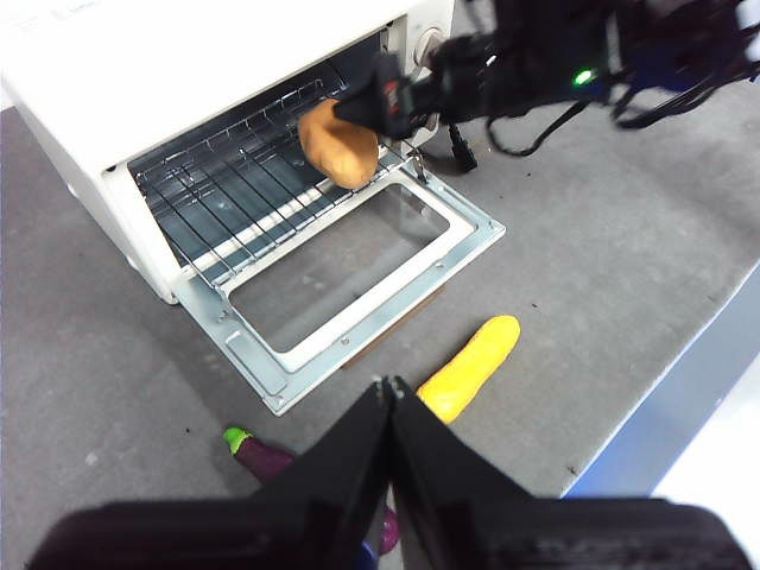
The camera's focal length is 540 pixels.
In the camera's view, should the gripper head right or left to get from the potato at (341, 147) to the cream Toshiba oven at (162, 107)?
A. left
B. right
A
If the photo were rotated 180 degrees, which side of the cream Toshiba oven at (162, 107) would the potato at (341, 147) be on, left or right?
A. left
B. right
A
